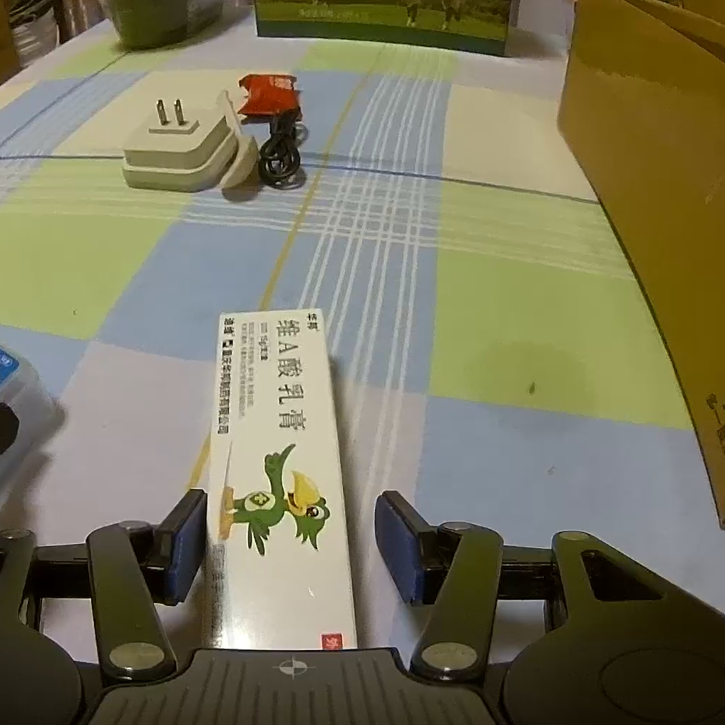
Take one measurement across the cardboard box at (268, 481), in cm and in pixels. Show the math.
Real span ≈ 3.4 cm
Edge pixels: (208, 485), (340, 478)
Span in pixels = √((340 - 208)² + (485 - 478)²) = 132 px
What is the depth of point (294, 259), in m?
0.26
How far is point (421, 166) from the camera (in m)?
0.31
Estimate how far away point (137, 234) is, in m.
0.28
